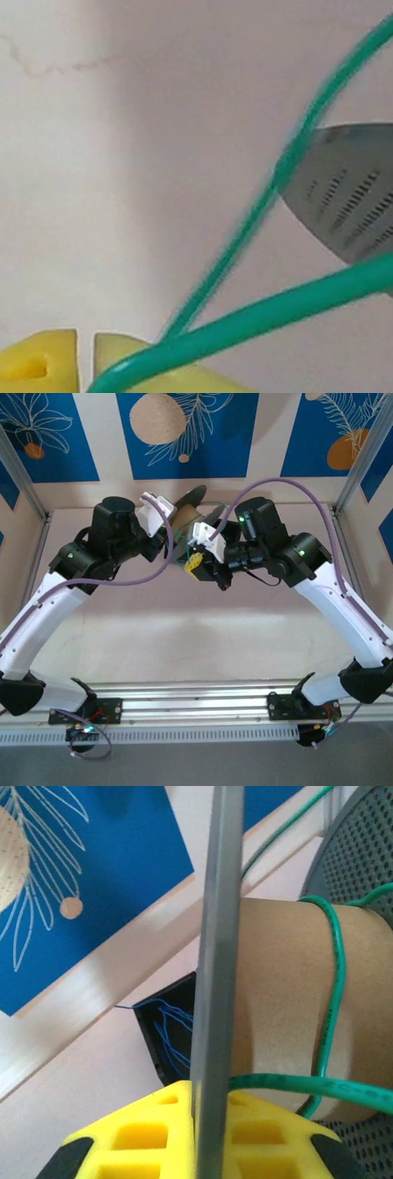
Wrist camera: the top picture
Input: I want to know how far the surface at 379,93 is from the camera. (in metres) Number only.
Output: 0.605
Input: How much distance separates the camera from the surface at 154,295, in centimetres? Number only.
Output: 49.2
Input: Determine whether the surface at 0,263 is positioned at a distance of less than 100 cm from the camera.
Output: yes
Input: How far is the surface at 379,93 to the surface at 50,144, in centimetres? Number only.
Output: 27.4
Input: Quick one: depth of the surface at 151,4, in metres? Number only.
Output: 0.619
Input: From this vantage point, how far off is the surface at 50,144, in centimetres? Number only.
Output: 53.7
